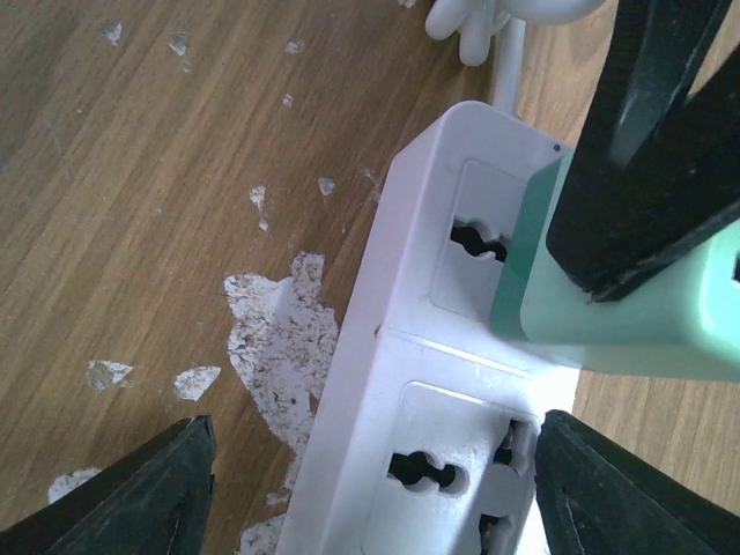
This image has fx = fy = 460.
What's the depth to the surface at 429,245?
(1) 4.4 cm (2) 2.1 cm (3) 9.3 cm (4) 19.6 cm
3
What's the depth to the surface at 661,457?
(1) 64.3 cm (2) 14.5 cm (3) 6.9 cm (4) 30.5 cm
2
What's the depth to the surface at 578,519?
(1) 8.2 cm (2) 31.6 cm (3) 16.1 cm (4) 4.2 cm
1
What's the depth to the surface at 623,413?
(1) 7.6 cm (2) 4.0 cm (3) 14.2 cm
3
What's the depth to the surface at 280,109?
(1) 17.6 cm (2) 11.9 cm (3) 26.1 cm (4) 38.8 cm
2
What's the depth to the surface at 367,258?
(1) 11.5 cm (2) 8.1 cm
1
